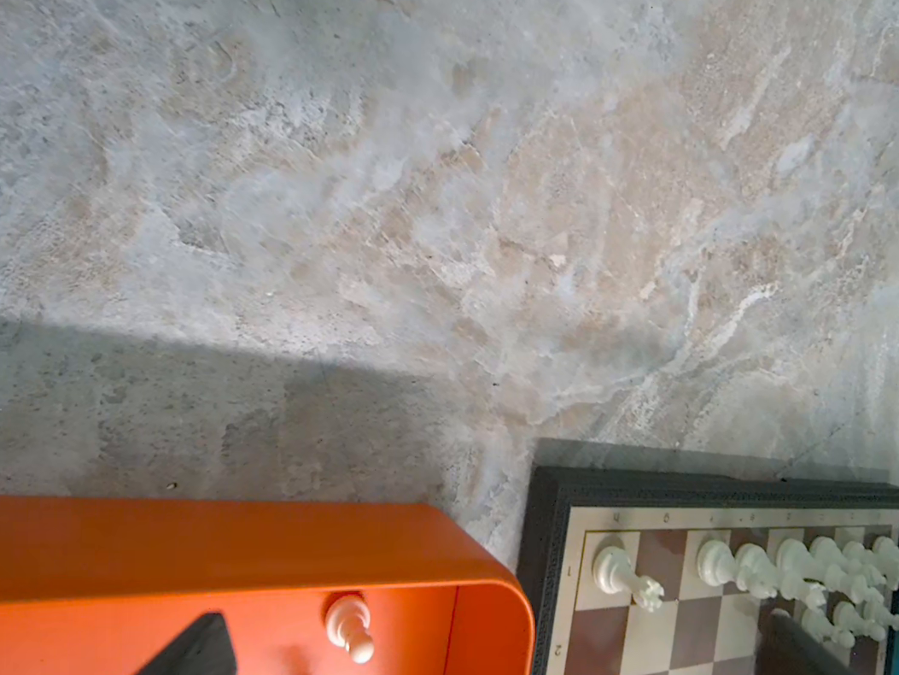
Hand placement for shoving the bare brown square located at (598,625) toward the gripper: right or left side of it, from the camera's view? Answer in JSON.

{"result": "right"}

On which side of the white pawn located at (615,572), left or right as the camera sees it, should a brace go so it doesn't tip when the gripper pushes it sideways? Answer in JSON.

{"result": "right"}

